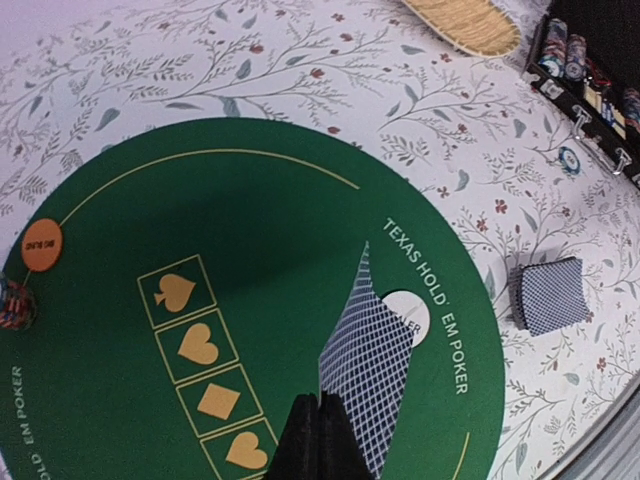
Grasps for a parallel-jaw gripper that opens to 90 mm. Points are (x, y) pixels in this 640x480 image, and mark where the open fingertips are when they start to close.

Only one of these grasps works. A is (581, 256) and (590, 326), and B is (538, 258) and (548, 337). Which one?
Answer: B

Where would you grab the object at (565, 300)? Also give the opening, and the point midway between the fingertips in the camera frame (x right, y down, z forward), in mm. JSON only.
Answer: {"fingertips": [[538, 255], [552, 339]], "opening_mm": 85, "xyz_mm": [226, 61, 280]}

